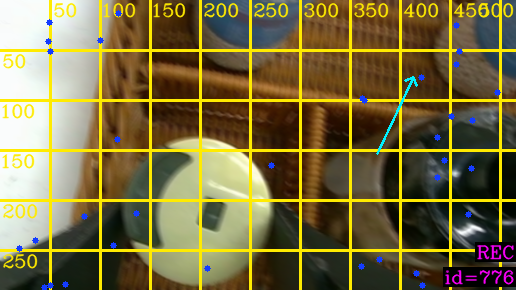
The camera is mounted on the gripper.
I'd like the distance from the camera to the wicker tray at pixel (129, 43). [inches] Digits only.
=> 7.7
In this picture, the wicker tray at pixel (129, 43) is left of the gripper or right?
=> left
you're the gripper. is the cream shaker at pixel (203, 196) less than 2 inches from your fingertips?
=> Yes
